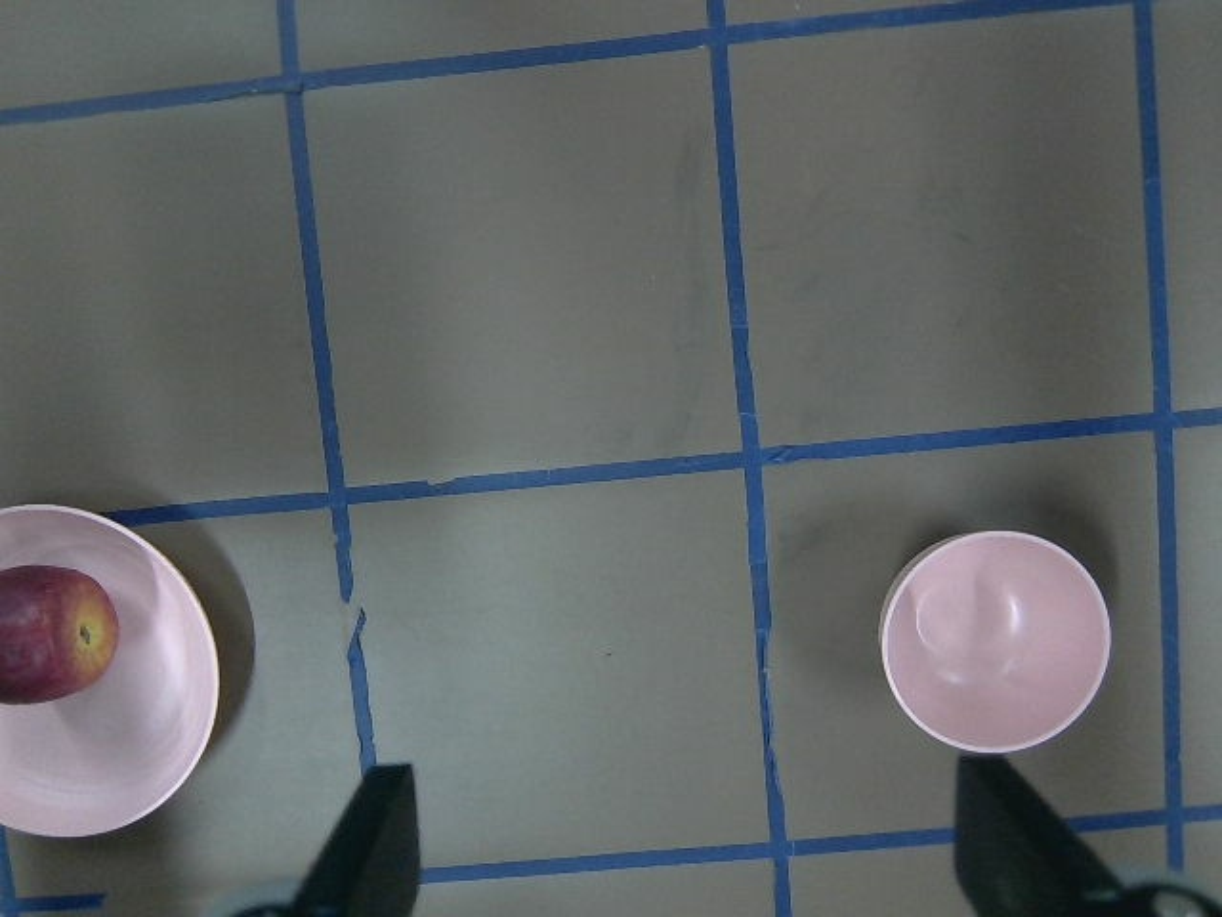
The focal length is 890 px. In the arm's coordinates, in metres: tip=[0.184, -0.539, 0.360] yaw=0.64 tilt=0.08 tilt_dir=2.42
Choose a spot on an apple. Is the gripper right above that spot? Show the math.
Apple: at (58, 616)
Going straight down, the gripper lands at: (652, 545)
Error right in the image ≈ -0.312 m
Error up in the image ≈ -0.022 m
Image right, in the arm's axes = (cos(yaw), sin(yaw)) = (cos(0.64), sin(0.64)) = (0.802, 0.597)
Image up, in the arm's axes = (-sin(yaw), cos(yaw)) = (-0.597, 0.802)
Move = error right · image right + error up · image up = -0.312 · (0.802, 0.597) + (-0.022) · (-0.597, 0.802) = (-0.237, -0.204) m
New position = tip + move = (0.184, -0.539) + (-0.237, -0.204) = (-0.053, -0.743) m
Length of the move = √((-0.237)² + (-0.204)²) = 0.313 m
Lined up (within 0.02 m)? 0.313 ≥ 0.02, so no
